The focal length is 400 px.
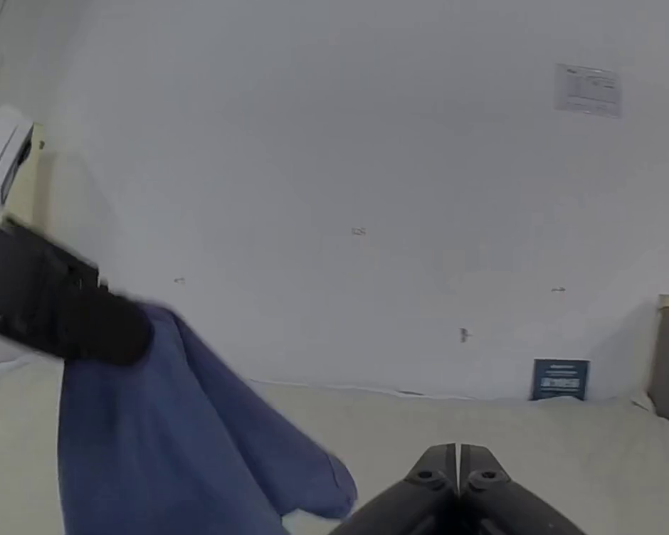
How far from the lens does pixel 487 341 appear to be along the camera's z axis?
3.667 feet

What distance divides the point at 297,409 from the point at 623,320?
986mm

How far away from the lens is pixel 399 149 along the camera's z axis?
117.5 cm

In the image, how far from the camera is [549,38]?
1022mm

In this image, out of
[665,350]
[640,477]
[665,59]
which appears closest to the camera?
[640,477]

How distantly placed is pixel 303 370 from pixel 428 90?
0.954 meters

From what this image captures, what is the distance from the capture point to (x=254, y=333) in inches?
52.45

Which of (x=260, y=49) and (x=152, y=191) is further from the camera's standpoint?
(x=152, y=191)

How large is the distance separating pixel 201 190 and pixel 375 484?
1.107 meters

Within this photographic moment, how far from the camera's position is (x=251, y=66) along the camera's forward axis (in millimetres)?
1316

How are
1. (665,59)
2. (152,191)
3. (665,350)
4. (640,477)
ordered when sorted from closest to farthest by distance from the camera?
(640,477)
(665,350)
(665,59)
(152,191)

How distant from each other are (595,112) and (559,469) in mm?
1032

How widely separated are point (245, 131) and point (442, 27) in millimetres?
725

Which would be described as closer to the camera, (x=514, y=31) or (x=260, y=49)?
(x=514, y=31)

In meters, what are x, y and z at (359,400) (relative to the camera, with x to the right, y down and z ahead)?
(0.055, 0.361, 1.070)

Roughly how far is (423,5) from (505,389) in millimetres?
1270

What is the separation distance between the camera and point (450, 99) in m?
1.124

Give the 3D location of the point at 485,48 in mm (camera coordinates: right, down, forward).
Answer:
(426, -698, 1085)

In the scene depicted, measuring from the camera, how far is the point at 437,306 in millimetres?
1158

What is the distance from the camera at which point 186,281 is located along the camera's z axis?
55.45 inches

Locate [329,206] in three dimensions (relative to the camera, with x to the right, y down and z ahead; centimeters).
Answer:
(-1.8, -18.5, 124.3)

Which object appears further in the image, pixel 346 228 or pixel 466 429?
pixel 346 228

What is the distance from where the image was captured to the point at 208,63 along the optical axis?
1.370 metres
